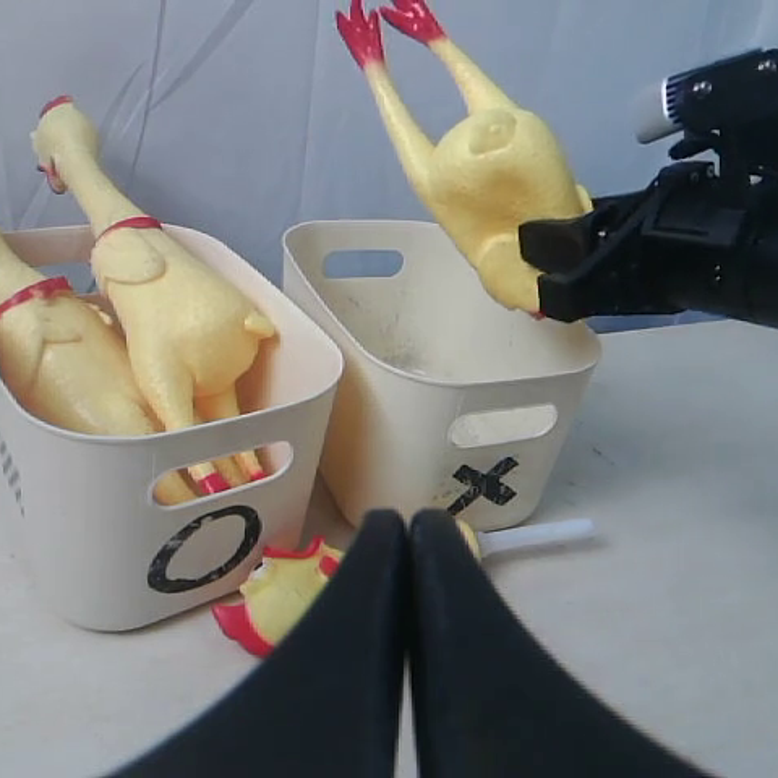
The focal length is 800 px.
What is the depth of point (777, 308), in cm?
36.2
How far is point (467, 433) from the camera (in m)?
0.504
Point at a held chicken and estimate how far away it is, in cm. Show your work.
Pixel: (493, 179)
Opposite edges: (410, 181), (517, 104)
Apparent size = √((517 − 410)² + (181 − 104)²) = 132 px
True size ≈ 7.2 cm
Depth = focal length × true size ÷ apparent size = 800 × 7.2 ÷ 132 = 43.6 cm
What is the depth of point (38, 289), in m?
0.486
